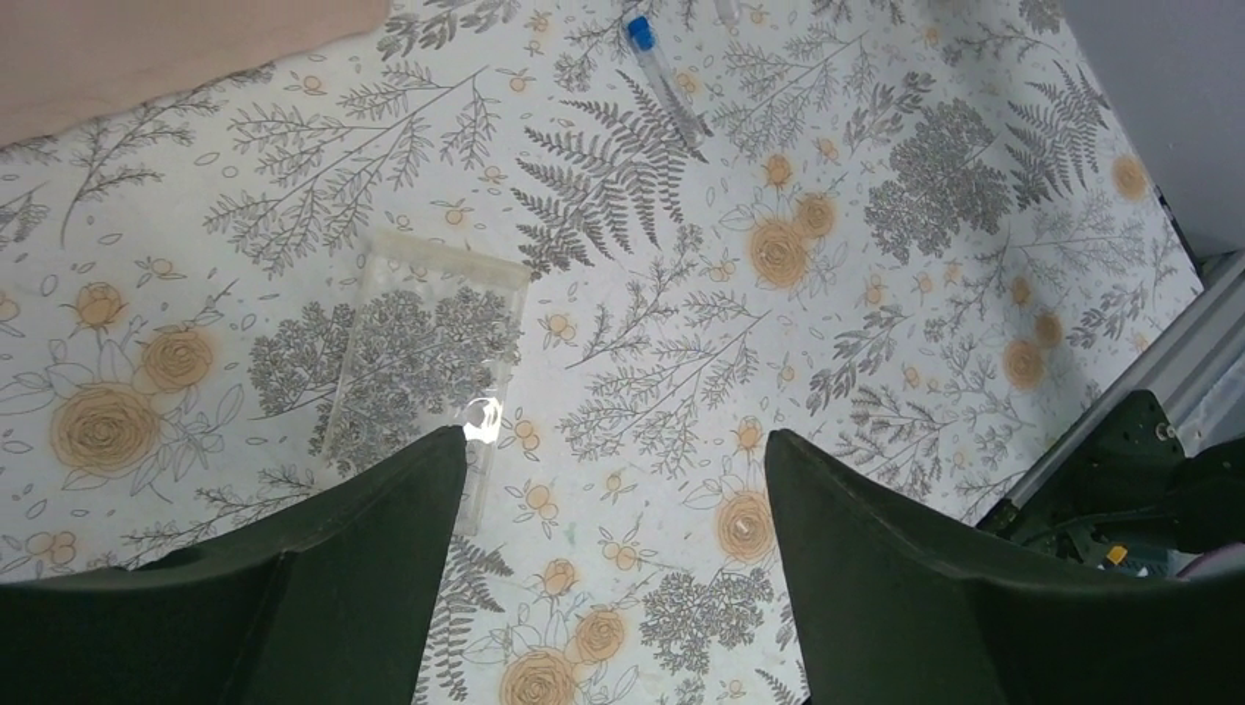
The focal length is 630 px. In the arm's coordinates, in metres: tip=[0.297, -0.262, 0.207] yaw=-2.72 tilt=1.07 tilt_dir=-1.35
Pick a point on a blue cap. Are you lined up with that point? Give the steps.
Blue cap: at (646, 30)
Going straight down, the gripper lands at: (491, 451)
Gap right in the picture ≈ 0.081 m
Gap up in the picture ≈ 0.255 m
Picture right, in the arm's axes = (cos(yaw), sin(yaw)) = (cos(-2.72), sin(-2.72)) = (-0.912, -0.409)
Picture up, in the arm's axes = (-sin(yaw), cos(yaw)) = (0.409, -0.912)
Move = gap right × picture right + gap up × picture up = 0.081 × (-0.912, -0.409) + 0.255 × (0.409, -0.912) = (0.030, -0.266) m
Target = tip + move = (0.297, -0.262) + (0.030, -0.266) = (0.327, -0.528) m
Length of the move = √(0.030² + (-0.266)²) = 0.268 m
Lined up (within 0.02 m)? 0.268 ≥ 0.02, so no
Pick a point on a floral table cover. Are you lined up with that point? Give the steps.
Floral table cover: at (884, 275)
Going straight down, the gripper lands at: (491, 451)
Gap right in the picture ≈ 0.262 m
Gap up in the picture ≈ 0.122 m
Picture right, in the arm's axes = (cos(yaw), sin(yaw)) = (cos(-2.72), sin(-2.72)) = (-0.912, -0.409)
Picture up, in the arm's axes = (-sin(yaw), cos(yaw)) = (0.409, -0.912)
Move = gap right × picture right + gap up × picture up = 0.262 × (-0.912, -0.409) + 0.122 × (0.409, -0.912) = (-0.189, -0.218) m
Target = tip + move = (0.297, -0.262) + (-0.189, -0.218) = (0.108, -0.480) m
Length of the move = √((-0.189)² + (-0.218)²) = 0.289 m
Lined up (within 0.02 m)? 0.289 ≥ 0.02, so no
